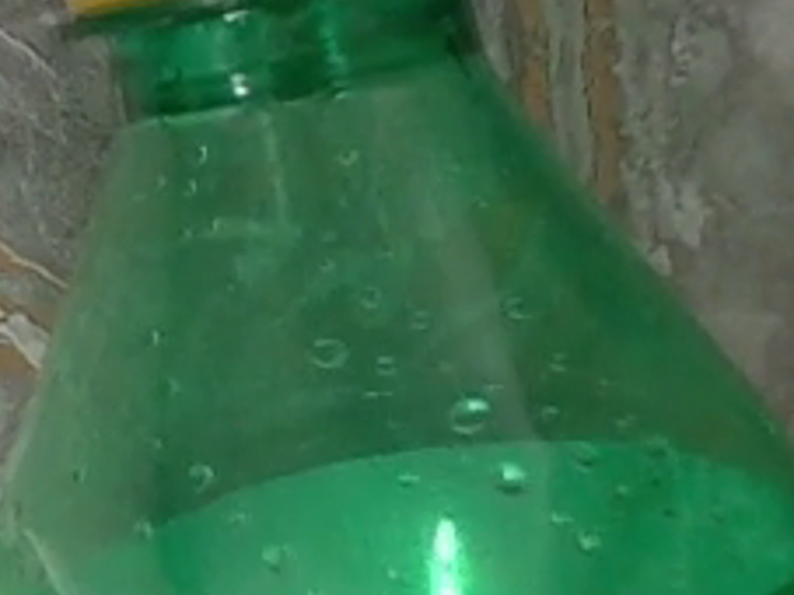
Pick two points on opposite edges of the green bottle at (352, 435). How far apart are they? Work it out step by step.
Physical span ≈ 5.4 cm
Endpoints: (10, 456), (768, 410)
Apparent span = √((768 - 10)² + (456 - 410)²) = 759 px
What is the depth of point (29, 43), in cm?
12.4
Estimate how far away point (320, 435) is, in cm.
8.3
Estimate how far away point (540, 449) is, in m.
0.083
